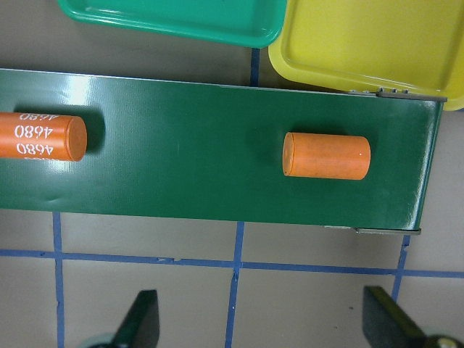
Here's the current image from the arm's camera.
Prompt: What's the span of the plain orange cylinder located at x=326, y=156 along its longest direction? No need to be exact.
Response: 9 centimeters.

